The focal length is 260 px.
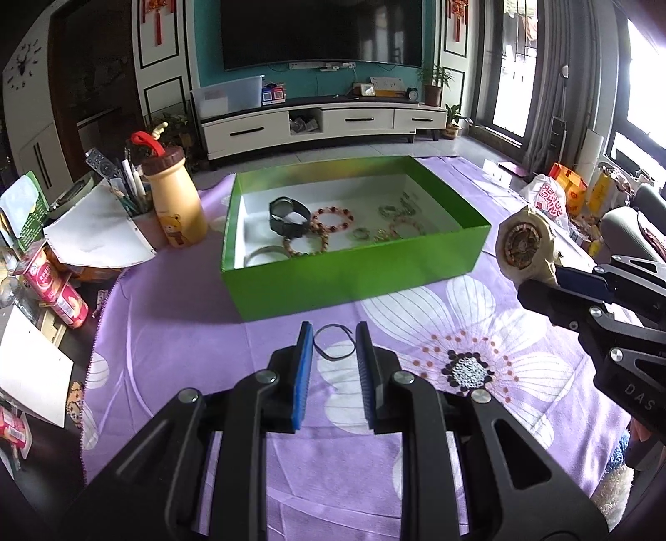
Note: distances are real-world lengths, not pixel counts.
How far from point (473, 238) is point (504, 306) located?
0.093 m

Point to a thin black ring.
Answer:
(333, 343)

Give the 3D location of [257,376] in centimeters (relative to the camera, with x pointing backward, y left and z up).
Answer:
(-7.9, 2.6, -3.8)

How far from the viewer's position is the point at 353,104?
1620 millimetres

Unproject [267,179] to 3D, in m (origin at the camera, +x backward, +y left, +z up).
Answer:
(-0.351, 0.096, 0.123)

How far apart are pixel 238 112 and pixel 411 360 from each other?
5.830 feet

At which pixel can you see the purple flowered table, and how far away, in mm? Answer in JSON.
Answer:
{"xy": [175, 345], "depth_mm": 217}

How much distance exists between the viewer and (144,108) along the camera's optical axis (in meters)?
1.265

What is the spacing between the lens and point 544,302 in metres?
0.100

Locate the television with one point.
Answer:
(325, 33)

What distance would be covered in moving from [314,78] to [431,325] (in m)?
2.094

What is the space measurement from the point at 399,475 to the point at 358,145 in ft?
6.814

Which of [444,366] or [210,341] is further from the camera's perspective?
[210,341]

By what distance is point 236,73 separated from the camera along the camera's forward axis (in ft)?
4.656

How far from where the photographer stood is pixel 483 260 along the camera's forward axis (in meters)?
0.306

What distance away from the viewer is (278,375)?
8.1cm

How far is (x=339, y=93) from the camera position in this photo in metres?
1.786

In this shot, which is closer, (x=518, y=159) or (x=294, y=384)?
(x=294, y=384)

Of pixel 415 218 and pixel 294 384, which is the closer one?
pixel 294 384

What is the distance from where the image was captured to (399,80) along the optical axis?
5.905 ft

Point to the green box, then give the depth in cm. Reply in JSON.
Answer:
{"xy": [354, 279], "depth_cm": 23.6}
